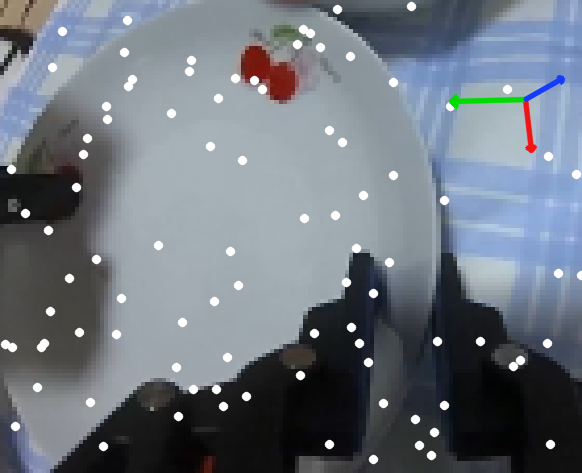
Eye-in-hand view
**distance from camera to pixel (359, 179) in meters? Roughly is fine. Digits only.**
0.14

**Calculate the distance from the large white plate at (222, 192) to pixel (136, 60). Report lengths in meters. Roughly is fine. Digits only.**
0.07

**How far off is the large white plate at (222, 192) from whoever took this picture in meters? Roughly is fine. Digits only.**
0.17

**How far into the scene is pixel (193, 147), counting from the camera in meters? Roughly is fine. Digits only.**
0.18

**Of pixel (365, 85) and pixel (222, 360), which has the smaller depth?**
pixel (365, 85)

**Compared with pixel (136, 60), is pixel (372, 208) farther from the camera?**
no

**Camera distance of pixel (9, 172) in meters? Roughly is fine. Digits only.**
0.18

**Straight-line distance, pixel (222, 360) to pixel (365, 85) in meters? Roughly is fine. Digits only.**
0.10

